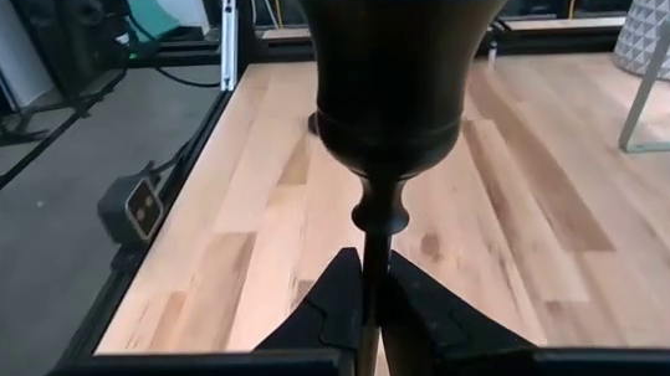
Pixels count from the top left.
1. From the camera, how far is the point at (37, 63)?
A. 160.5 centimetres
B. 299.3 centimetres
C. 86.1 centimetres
B
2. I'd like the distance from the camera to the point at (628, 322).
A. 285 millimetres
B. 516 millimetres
A
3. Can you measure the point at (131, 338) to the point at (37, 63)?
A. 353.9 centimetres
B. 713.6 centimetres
A
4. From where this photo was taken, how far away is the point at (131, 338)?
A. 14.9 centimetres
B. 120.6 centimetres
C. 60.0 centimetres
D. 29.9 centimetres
D
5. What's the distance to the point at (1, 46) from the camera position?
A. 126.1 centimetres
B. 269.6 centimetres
B
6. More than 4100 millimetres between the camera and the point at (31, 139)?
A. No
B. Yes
A
